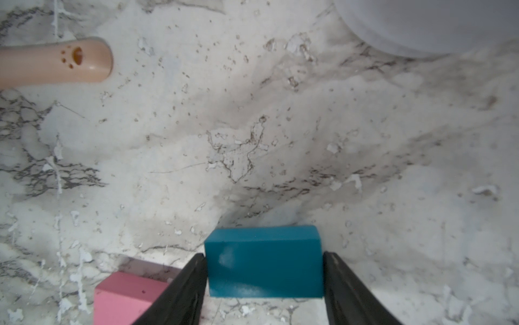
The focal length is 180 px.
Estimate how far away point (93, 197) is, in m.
0.12
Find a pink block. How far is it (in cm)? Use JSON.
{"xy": [125, 293], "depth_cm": 10.5}
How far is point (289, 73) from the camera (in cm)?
9.6
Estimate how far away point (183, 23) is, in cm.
10.0
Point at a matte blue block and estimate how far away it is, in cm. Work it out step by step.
Location: (262, 262)
Edge pixels: (207, 265), (322, 261)
Apparent span = √((322 - 207)² + (265 - 261)²) = 115 px
Real span ≈ 5.7 cm
Distance = focal length · real span / apparent span = 180 · 5.7 / 115 = 8.9 cm
